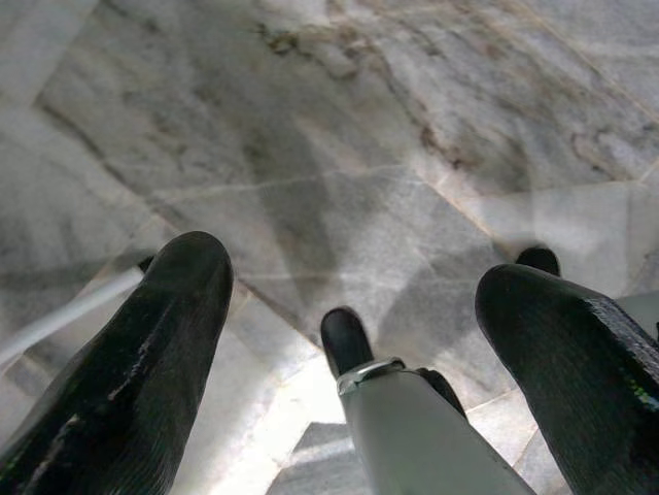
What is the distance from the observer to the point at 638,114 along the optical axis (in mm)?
661

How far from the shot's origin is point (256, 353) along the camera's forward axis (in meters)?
0.646

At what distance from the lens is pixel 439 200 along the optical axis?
25.68 inches

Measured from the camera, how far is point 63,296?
0.641m

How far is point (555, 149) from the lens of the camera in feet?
2.156

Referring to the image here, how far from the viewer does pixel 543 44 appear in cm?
65.3

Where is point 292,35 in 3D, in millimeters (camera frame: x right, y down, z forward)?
(-62, -330, 640)

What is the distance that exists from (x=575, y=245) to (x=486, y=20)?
0.381 metres

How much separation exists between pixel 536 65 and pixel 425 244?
333mm

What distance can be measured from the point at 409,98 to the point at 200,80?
0.323m

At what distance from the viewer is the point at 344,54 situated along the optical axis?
0.643m

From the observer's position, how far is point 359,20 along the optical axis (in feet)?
2.110

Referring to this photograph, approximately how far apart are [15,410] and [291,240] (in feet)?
1.633

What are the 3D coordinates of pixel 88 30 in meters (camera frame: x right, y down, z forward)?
(-0.376, -0.337, 0.635)

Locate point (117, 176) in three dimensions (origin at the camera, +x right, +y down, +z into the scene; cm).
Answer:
(-33.1, -11.3, 64.0)

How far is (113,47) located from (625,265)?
869 millimetres

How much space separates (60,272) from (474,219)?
64.6 cm

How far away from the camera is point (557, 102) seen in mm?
656
